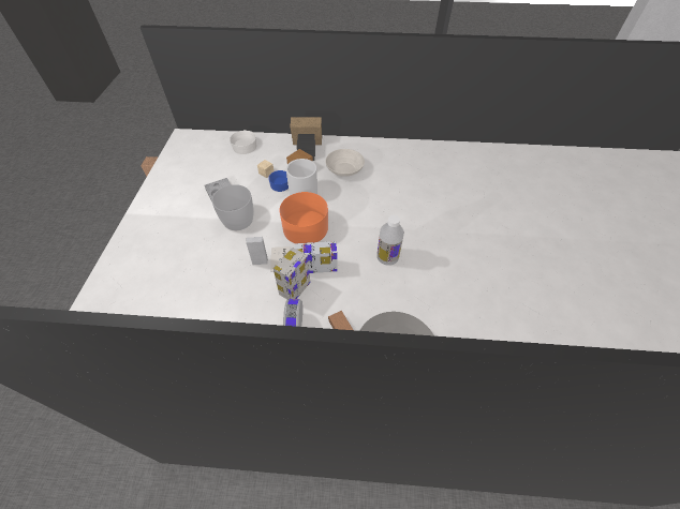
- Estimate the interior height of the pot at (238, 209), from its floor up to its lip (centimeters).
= 8.7
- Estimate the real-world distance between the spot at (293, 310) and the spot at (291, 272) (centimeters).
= 8.7
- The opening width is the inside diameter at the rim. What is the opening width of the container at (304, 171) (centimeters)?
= 8.3
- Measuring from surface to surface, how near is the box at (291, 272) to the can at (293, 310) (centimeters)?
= 1.8
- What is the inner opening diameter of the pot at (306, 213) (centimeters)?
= 13.5
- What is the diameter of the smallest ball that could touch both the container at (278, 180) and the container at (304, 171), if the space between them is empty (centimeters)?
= 1.2
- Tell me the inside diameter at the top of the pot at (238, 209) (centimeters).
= 10.6
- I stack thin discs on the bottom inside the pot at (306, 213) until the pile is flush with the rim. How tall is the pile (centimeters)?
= 7.6
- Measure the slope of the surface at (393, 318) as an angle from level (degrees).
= 32
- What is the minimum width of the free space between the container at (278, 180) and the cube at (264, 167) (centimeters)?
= 2.5
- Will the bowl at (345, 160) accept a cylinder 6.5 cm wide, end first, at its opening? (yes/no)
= yes
